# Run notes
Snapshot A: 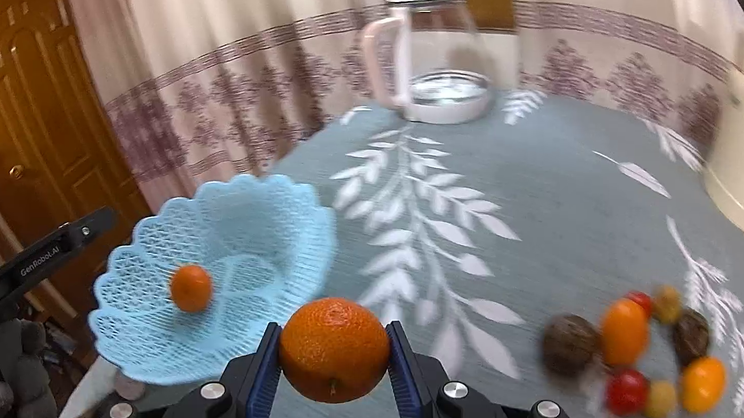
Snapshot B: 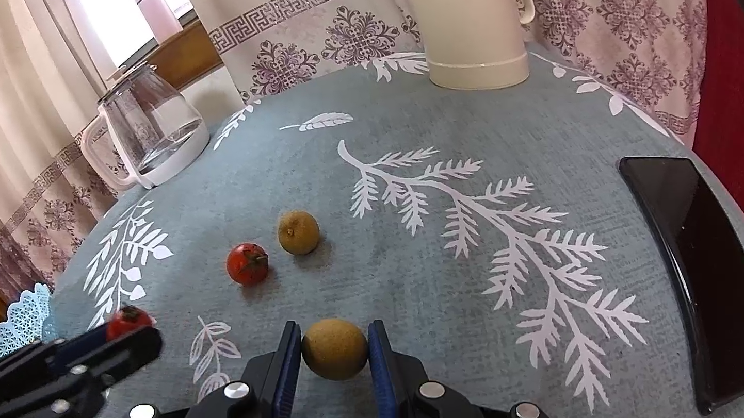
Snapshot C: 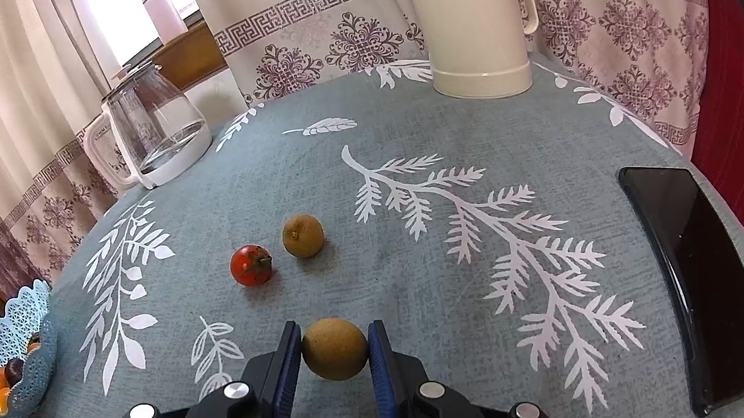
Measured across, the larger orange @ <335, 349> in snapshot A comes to 1.5 in.
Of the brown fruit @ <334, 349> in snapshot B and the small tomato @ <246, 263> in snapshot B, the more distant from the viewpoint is the small tomato.
